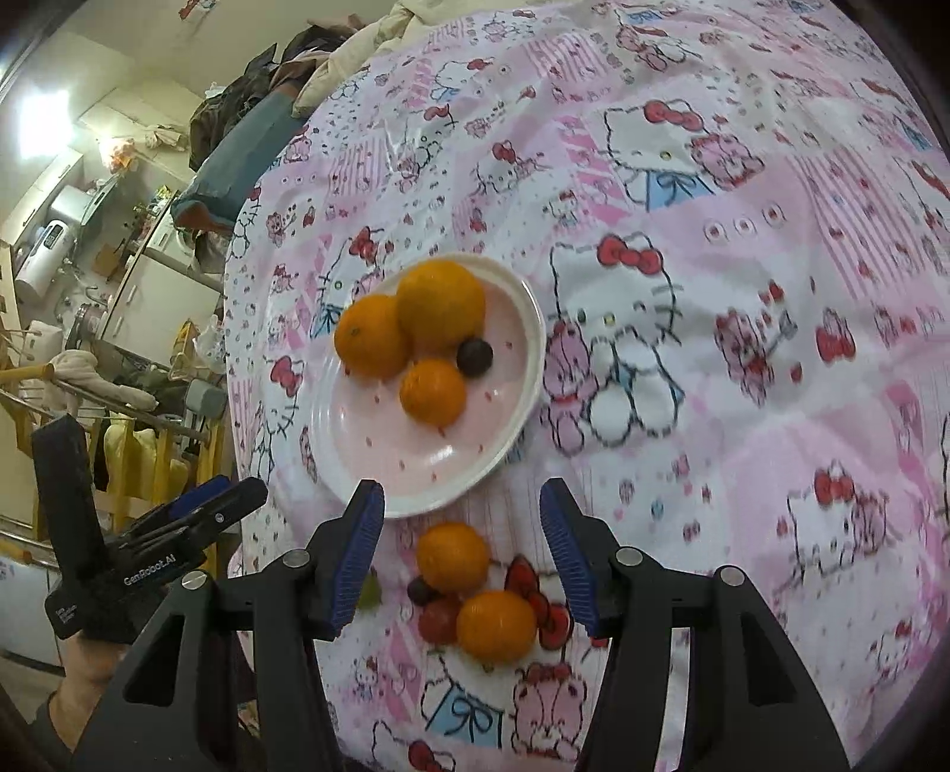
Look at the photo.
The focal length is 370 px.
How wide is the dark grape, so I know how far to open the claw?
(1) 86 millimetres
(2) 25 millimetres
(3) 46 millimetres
2
